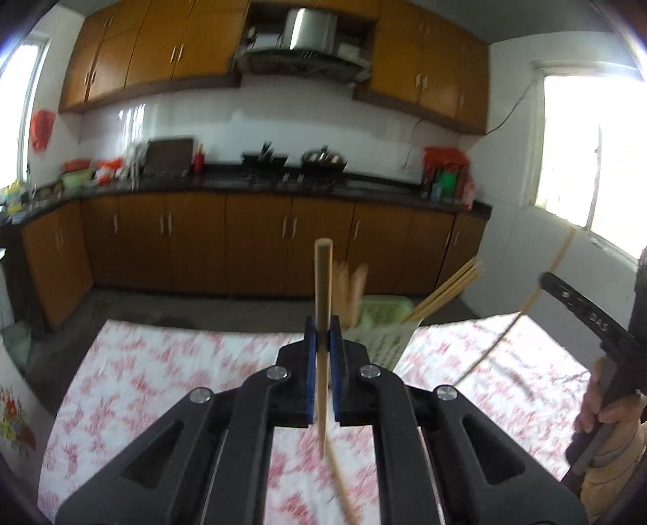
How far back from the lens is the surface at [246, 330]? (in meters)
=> 1.356 meters
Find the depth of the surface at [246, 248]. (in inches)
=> 56.7 inches
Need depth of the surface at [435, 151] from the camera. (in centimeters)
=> 184.9 centimeters
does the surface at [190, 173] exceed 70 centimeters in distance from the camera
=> yes
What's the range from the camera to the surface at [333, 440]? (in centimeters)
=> 28.5 centimeters
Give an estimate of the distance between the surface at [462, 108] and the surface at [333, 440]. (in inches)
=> 86.6 inches
